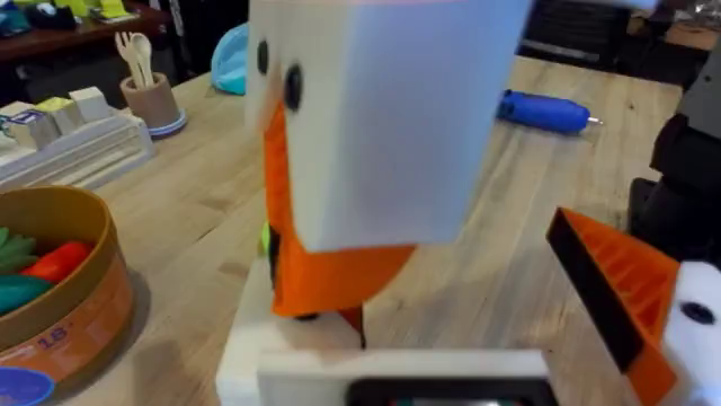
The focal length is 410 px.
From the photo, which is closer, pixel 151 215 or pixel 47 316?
pixel 47 316

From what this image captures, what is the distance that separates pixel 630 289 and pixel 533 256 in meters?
0.327

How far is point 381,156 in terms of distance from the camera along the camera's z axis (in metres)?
0.080

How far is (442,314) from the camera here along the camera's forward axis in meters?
0.351

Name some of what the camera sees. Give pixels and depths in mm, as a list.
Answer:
- bucket (68, 299): 248 mm

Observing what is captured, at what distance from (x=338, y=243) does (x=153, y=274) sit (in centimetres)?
34.7

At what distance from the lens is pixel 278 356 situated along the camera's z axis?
100mm

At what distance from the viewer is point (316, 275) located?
109mm

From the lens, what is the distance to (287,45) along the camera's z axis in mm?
102

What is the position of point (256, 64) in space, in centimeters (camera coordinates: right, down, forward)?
(-3.6, -5.0, 14.4)

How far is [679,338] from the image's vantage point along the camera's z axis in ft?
0.270

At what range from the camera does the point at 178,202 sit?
45.8cm

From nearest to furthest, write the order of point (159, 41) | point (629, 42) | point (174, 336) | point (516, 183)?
point (174, 336) < point (516, 183) < point (629, 42) < point (159, 41)

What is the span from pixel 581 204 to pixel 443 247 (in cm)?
18.7

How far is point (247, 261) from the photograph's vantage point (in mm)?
393

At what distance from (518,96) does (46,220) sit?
587 millimetres

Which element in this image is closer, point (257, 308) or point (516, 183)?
point (257, 308)

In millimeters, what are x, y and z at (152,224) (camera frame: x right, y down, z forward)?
(-214, 19, 429)
